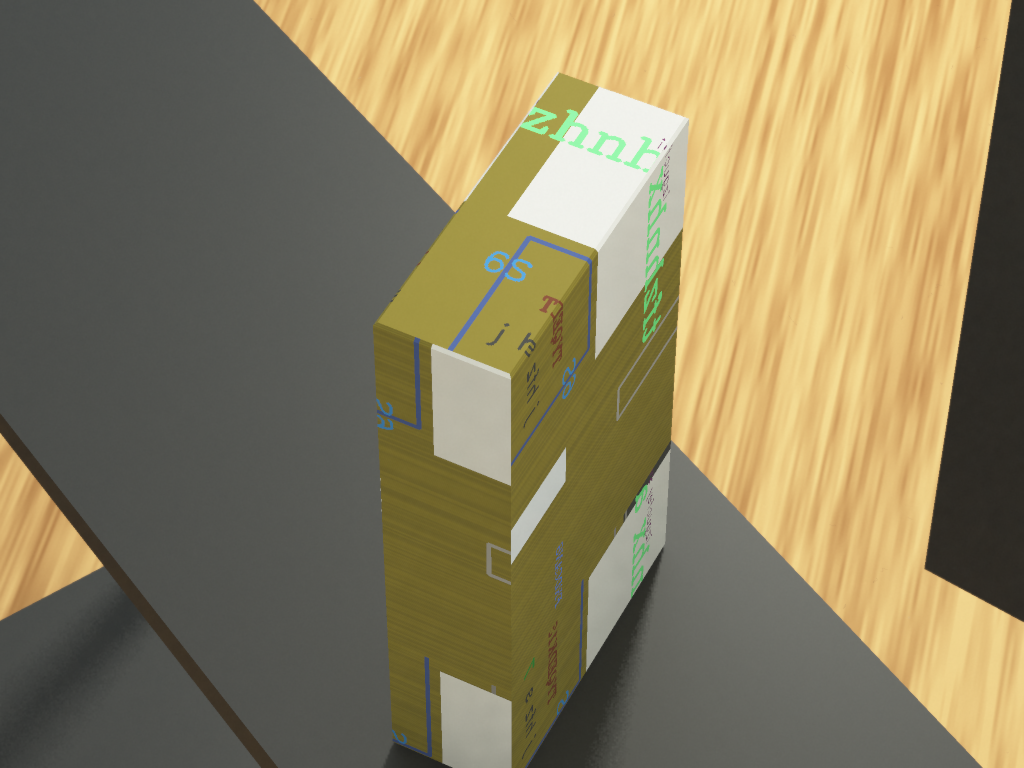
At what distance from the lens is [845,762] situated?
88.3 cm

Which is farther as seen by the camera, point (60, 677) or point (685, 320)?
point (685, 320)

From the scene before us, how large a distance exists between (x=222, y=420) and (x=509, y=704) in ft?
0.52

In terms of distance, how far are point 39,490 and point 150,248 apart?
37.0cm

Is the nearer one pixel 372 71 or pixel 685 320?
pixel 685 320

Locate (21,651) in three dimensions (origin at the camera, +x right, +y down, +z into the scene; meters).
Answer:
(-0.190, 0.104, 1.288)

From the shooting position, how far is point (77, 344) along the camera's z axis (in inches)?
38.57

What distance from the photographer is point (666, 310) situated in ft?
2.78

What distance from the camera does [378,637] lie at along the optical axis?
910 mm

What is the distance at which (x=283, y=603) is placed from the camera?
917 mm

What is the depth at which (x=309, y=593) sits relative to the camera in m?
0.92

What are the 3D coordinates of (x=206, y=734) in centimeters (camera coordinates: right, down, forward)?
(-11.6, 13.3, 126.3)

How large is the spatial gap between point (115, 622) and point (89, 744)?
0.189 feet

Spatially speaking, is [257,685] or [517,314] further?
[257,685]

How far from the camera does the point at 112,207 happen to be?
1016 millimetres

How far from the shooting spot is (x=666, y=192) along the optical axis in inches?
31.84

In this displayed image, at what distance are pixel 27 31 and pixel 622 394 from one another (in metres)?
0.32
